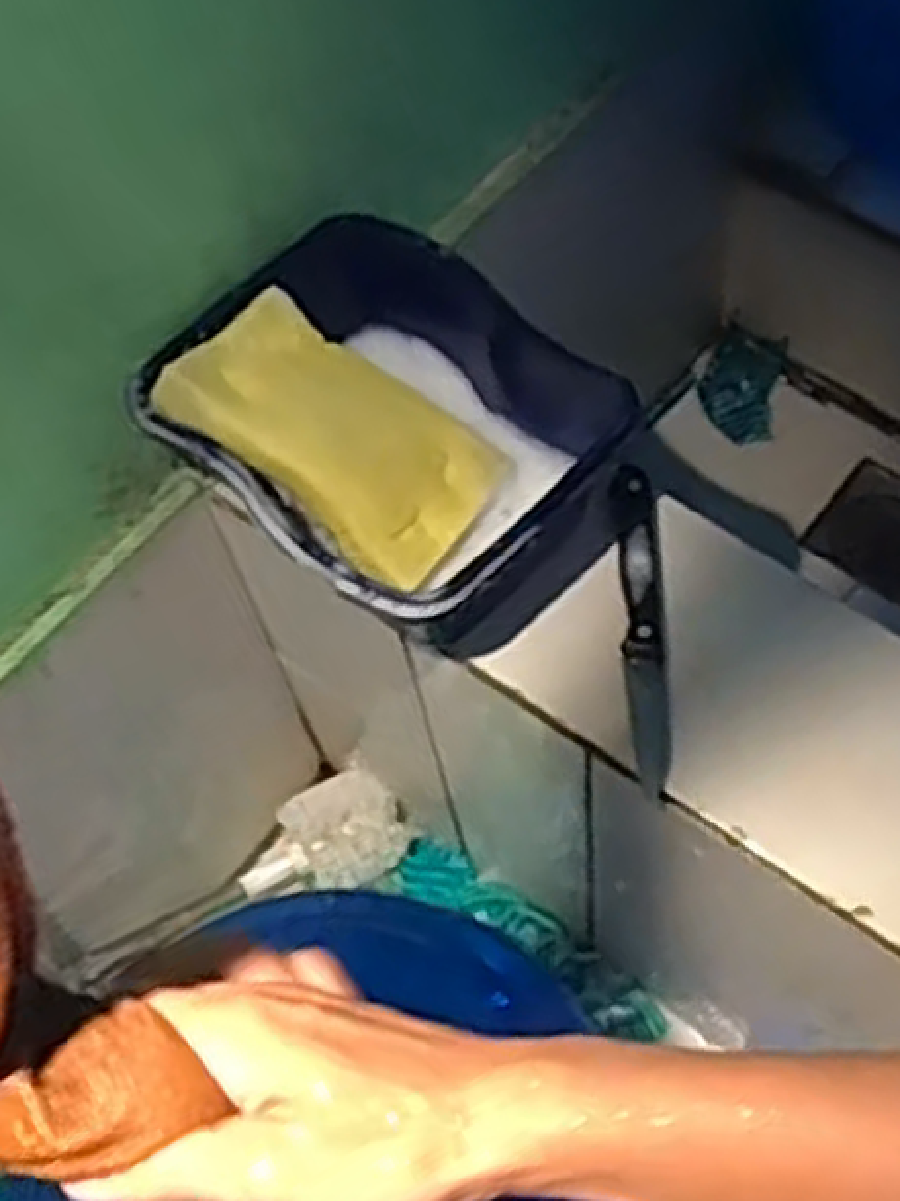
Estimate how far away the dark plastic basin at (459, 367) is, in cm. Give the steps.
Opposite edges: (221, 298), (587, 573)
Real size ~ 22.1 cm
Size in the image = sqrt((587 - 221)**2 + (573 - 298)**2) = 458 px
Focal length ~ 1400 px
Distance = focal length * real size / size in the image = 1400 * 22.1 / 458 = 67.6 cm
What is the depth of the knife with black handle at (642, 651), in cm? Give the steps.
Opposite edges: (633, 465), (652, 798)
Real size ~ 16.1 cm
Size in the image = sqrt((652 - 633)**2 + (798 - 465)**2) = 334 px
Distance = focal length * real size / size in the image = 1400 * 16.1 / 334 = 67.5 cm
